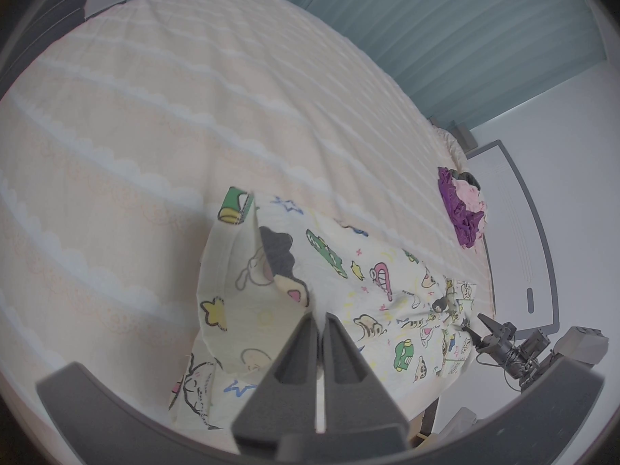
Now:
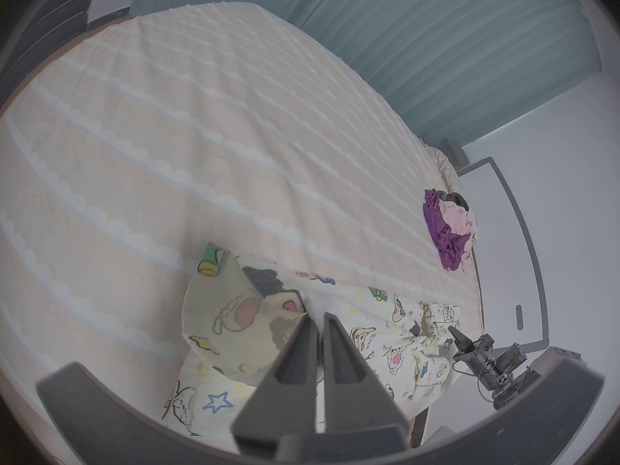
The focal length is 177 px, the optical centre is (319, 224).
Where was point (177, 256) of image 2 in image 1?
[196, 197]
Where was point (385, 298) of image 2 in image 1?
[417, 261]
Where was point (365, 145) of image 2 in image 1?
[380, 116]
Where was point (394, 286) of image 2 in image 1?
[420, 254]
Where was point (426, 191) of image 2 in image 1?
[439, 168]
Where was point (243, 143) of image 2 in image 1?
[266, 95]
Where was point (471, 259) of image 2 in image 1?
[482, 240]
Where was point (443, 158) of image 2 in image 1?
[451, 140]
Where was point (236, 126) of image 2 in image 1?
[258, 81]
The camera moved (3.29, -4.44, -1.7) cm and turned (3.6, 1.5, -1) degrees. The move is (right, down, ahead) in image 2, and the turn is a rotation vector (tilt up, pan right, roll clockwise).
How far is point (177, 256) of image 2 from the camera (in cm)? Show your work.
In image 1: (196, 197)
Lens distortion: too large to triangulate
Estimated depth ≈ 13.5 cm
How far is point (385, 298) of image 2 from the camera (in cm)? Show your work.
In image 1: (417, 261)
Lens distortion: too large to triangulate
Estimated depth ≈ 26.5 cm
